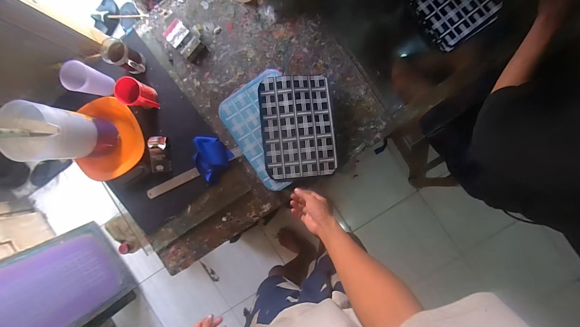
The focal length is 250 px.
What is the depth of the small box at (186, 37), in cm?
71.5
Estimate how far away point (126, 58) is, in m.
0.651
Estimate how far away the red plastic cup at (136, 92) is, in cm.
67.7
